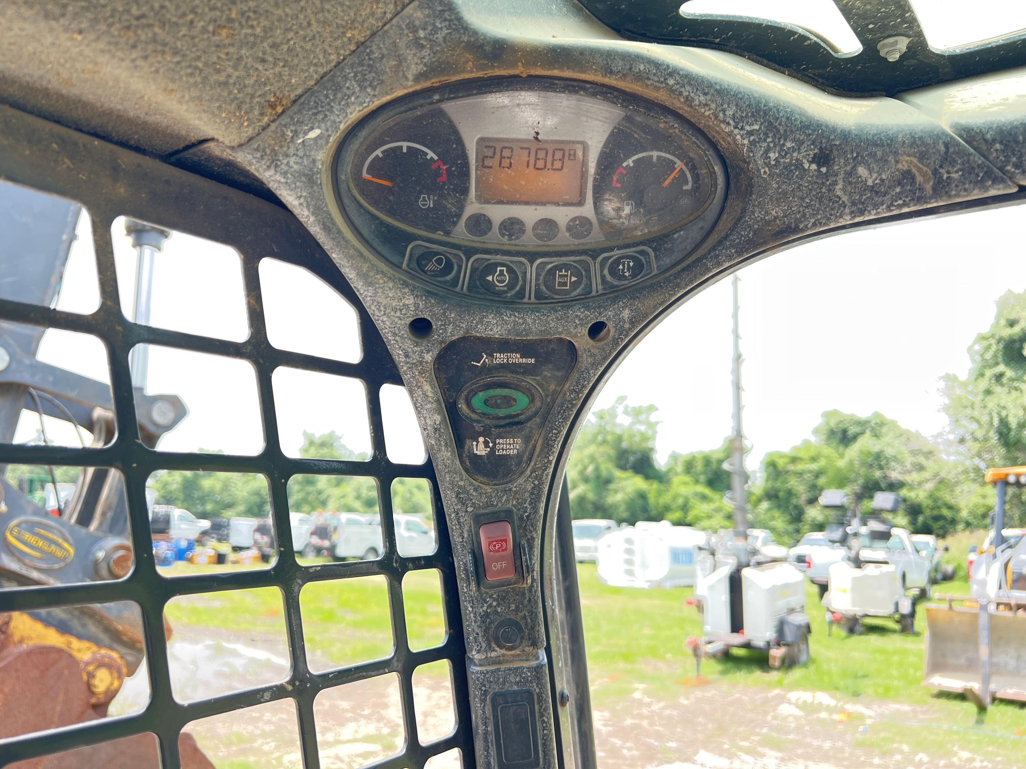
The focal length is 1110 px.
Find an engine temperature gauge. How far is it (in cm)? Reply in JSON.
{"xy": [414, 172], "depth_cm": 55.0}
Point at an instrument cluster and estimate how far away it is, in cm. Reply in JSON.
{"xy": [531, 189], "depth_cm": 55.8}
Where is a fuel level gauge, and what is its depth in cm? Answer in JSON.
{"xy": [649, 179], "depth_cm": 55.9}
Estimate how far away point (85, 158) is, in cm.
53.7
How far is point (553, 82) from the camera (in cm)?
52.9
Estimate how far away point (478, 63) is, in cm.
52.0
